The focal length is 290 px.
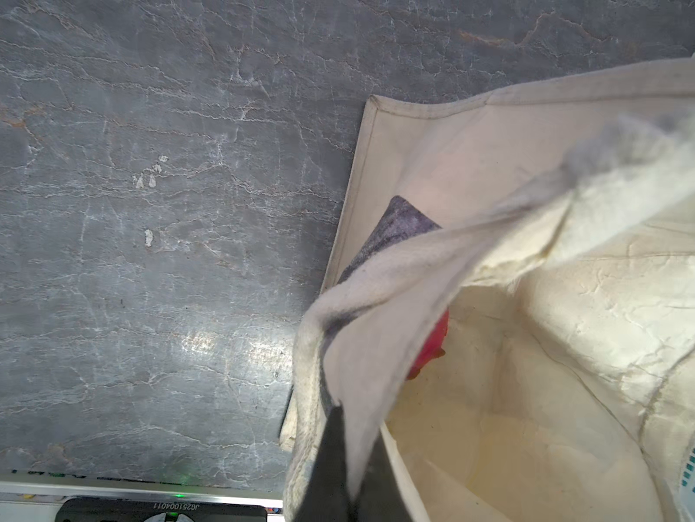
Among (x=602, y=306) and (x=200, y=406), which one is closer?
(x=602, y=306)

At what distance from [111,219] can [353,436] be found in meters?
0.29

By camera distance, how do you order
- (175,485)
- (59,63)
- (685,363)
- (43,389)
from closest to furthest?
(685,363)
(59,63)
(43,389)
(175,485)

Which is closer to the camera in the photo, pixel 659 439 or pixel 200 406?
pixel 659 439

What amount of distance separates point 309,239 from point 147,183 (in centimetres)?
15.4

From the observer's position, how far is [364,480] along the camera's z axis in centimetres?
6.2

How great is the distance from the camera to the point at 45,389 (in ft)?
0.88

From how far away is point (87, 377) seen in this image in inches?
10.79

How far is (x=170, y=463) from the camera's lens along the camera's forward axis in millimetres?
304

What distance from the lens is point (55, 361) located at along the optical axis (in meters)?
0.27

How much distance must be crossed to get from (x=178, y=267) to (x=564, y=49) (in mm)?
478

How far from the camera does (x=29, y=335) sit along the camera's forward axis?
25.8 cm

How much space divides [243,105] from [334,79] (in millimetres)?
91

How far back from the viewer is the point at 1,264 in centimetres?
24.5

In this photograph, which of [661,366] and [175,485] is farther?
[175,485]

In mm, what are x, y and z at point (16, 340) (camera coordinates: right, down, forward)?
(-291, 65, 256)

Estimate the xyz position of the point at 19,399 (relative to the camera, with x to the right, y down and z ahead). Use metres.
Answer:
(-0.297, 0.117, 0.264)

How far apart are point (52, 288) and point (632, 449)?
496 millimetres

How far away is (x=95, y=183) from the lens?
0.828 feet

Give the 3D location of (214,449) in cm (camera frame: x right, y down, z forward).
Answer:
(-14.2, 18.7, 31.3)

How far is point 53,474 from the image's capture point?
279 mm

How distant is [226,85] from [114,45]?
9.0 cm

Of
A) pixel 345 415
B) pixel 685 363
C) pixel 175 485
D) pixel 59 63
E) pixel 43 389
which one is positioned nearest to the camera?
pixel 345 415
